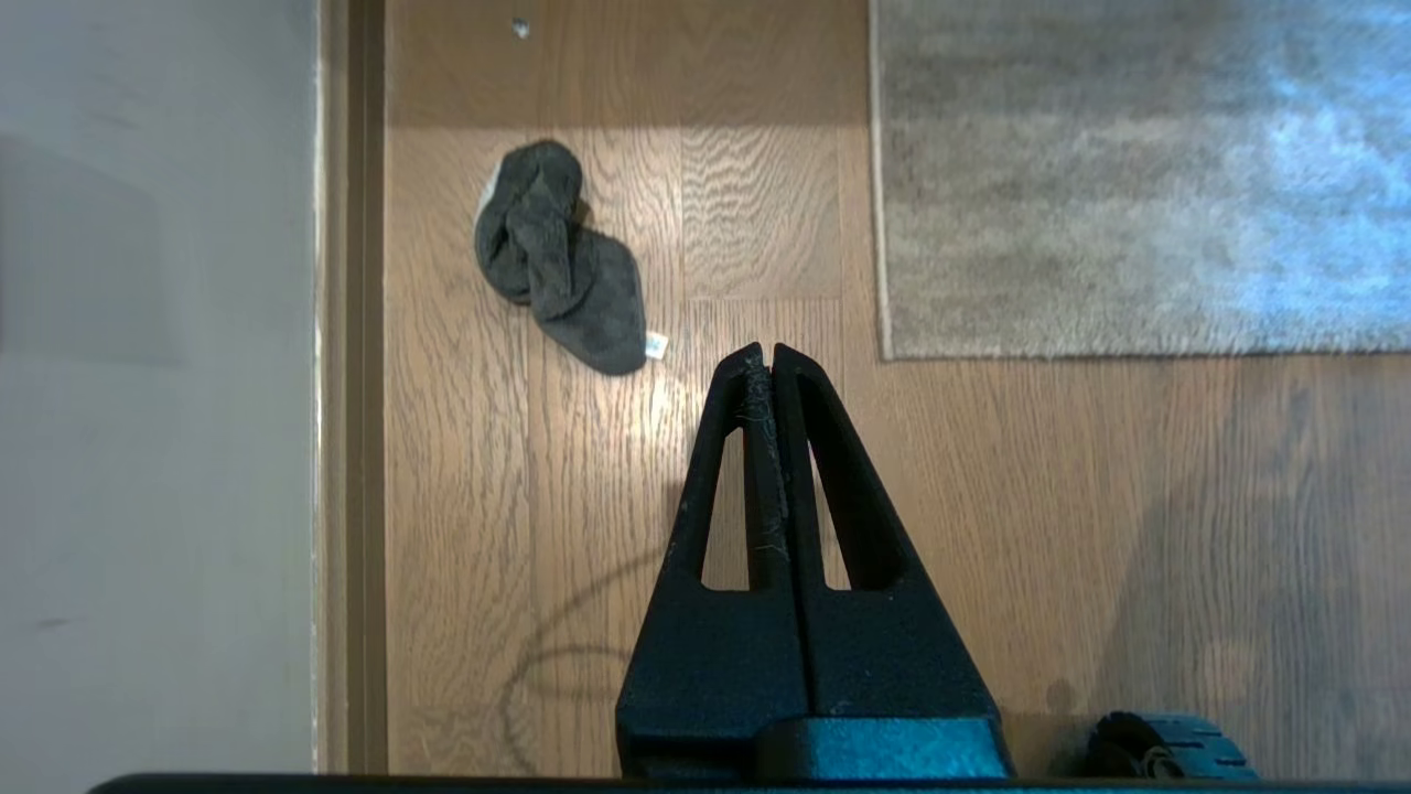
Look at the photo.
To back away from the wheel, should the gripper move toward the left or right side of the image?
=> left
Put a dot at the midpoint of the small white tag at (658,340) and the wheel: is the small white tag at (658,340) to the dot's right or left?
=> left
If a level laser beam moves downward across the image from its top, which of the small white tag at (658,340) or the wheel does it cross first?
=> the small white tag
